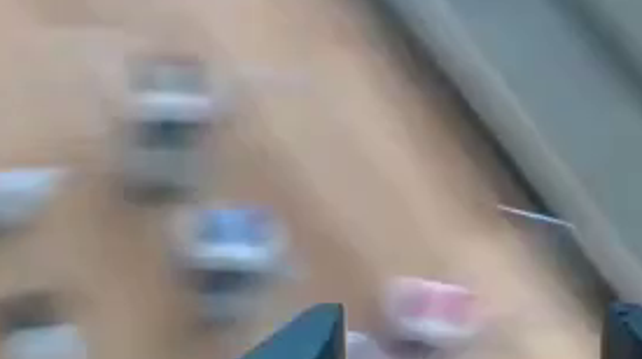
The depth of the point at (626, 292) is 47.3 centimetres.
The point at (115, 201) appears at a camera distance of 45.8 centimetres.
The point at (24, 245) lies at roughly 43.5 centimetres from the camera.
The camera's distance to the point at (398, 1) is greater than its distance to the point at (225, 315) by 13.2 centimetres.
